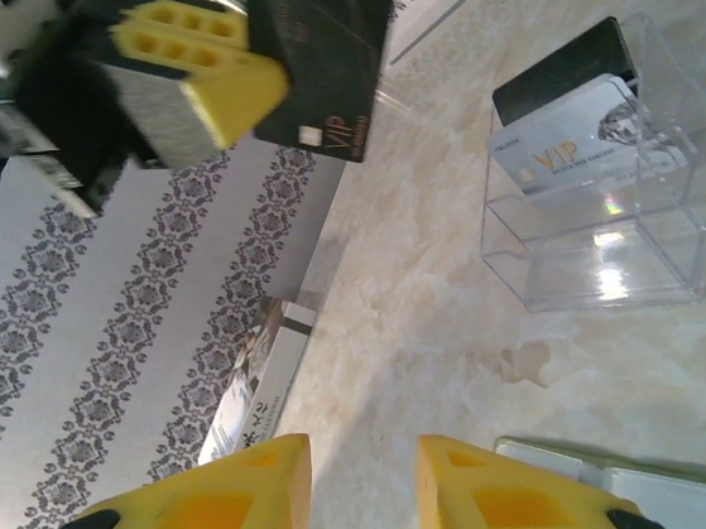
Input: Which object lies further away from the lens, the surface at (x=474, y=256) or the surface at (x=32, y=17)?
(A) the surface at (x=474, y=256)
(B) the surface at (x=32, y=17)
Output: A
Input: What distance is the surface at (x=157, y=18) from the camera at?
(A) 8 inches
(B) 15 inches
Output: A
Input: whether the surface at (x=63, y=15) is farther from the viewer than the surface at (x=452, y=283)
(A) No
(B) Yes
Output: A
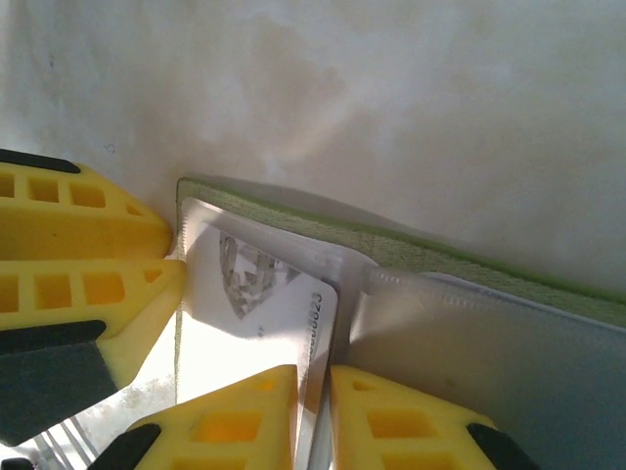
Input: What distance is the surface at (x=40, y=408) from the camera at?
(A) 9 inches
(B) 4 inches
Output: B
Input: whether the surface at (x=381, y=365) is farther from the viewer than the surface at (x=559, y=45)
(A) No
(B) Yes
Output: B
